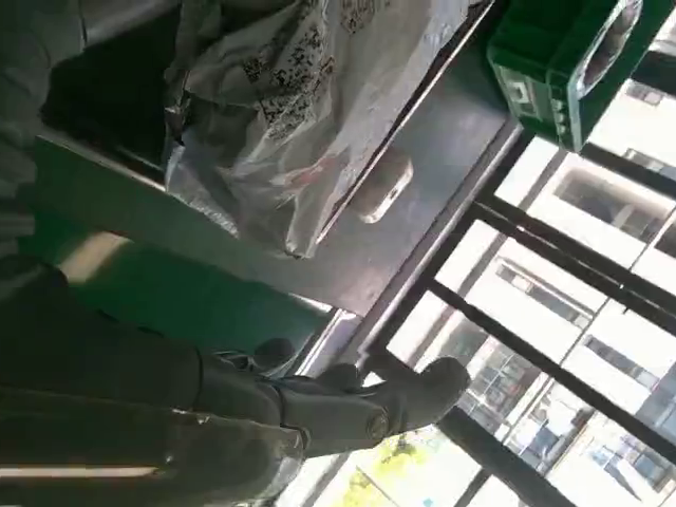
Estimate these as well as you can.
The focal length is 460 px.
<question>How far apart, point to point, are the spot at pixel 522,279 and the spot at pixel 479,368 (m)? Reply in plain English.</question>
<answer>Around 0.56 m, point to point.</answer>
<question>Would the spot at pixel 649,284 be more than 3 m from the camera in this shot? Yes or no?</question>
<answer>No.</answer>
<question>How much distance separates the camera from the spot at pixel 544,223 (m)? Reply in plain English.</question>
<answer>It's 2.53 m away.</answer>
